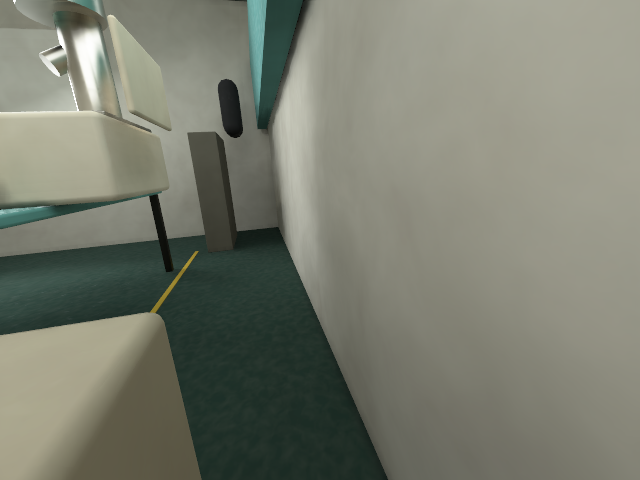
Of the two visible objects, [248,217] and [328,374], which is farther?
[248,217]

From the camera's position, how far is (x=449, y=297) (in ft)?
1.348

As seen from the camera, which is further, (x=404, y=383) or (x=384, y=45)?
(x=404, y=383)

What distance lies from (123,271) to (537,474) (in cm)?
321.6

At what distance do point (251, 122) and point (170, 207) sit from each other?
1678mm

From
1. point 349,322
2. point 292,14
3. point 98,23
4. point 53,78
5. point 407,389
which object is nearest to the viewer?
point 407,389

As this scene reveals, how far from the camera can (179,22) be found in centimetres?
340.7

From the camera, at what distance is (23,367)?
25.2 centimetres

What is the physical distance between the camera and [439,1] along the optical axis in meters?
0.359

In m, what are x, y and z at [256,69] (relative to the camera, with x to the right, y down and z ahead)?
(-0.516, -1.385, 2.204)

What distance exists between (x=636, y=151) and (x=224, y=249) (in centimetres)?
324.3

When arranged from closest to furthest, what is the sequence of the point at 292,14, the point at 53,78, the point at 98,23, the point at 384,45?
the point at 384,45 < the point at 292,14 < the point at 98,23 < the point at 53,78

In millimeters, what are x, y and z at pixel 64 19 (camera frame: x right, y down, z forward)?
(-1148, -991, 1219)

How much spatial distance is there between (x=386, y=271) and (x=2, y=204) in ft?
4.886

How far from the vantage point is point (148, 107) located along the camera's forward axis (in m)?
1.282

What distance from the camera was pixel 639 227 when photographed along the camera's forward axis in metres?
0.195

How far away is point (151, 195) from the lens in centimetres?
237.9

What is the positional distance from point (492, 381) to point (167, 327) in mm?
1736

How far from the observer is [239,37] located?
3.590 metres

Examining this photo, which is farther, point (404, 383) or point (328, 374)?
point (328, 374)

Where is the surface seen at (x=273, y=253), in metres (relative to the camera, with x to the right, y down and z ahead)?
(-0.503, 0.146, 2.934)

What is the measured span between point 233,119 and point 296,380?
2.907 meters

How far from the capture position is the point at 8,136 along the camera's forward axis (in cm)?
102.3
